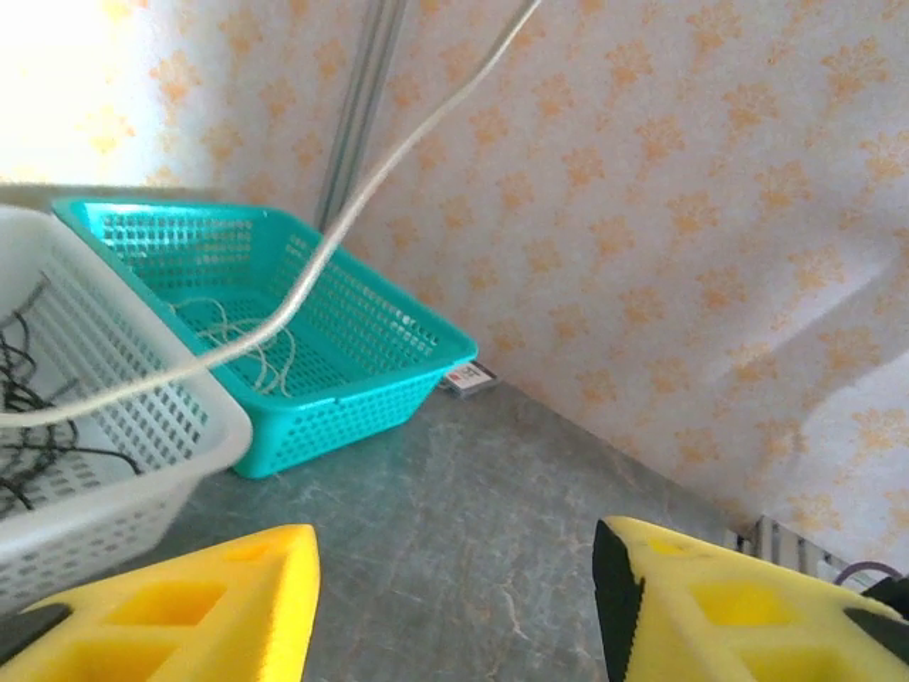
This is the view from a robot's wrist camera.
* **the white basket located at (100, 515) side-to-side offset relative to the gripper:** 16.0 centimeters to the left
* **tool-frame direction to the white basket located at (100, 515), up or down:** down
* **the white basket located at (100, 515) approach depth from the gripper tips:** 12.0 centimeters
